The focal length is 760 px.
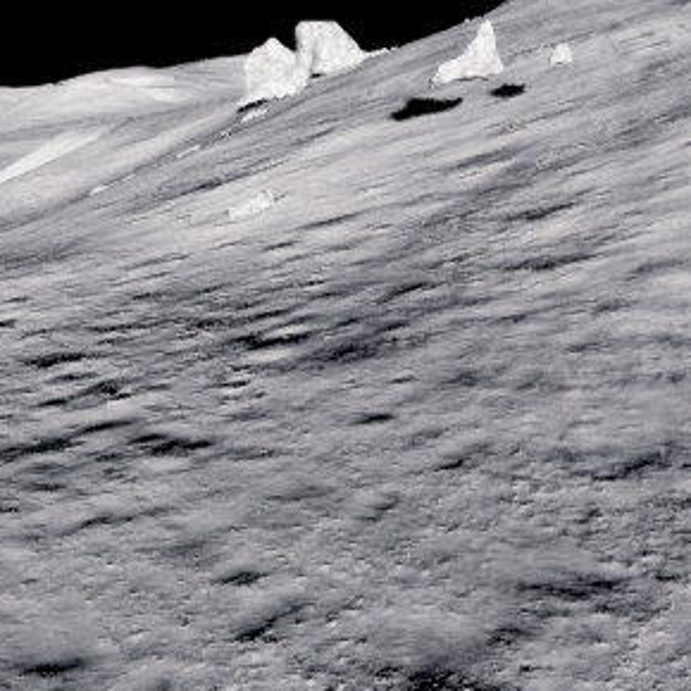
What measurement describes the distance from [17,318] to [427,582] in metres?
19.6

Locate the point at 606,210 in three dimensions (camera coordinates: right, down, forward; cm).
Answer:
(637, -339, 2042)

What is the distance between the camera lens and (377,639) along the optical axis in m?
8.27

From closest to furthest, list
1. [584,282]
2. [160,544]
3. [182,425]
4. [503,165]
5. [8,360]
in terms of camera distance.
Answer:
1. [160,544]
2. [182,425]
3. [584,282]
4. [8,360]
5. [503,165]

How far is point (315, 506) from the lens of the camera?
1095 centimetres

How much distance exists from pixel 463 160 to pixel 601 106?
222 inches

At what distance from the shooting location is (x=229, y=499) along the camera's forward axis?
11475 mm

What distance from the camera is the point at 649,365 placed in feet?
43.2

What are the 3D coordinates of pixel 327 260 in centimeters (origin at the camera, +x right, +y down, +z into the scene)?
(-65, -246, 2232)

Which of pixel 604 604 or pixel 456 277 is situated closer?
pixel 604 604

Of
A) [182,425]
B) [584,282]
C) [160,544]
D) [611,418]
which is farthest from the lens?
[584,282]

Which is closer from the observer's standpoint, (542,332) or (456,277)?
(542,332)

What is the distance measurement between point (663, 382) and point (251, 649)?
7.72 meters

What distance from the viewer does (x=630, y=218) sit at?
19.6 m

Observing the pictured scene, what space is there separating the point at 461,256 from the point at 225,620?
1321cm

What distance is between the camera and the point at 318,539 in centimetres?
1016

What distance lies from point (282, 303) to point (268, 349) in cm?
304

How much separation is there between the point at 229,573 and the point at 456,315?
8.76 meters

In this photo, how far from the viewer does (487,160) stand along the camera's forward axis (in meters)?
27.6

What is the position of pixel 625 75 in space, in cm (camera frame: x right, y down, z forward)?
(1106, -1101, 3309)

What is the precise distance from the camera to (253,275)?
22.7 metres

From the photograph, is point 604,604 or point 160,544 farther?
point 160,544

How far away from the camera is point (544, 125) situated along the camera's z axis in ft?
96.9
